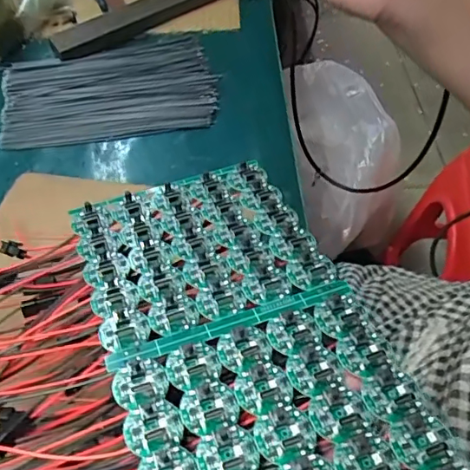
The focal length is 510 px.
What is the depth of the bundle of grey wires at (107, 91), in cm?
46.2
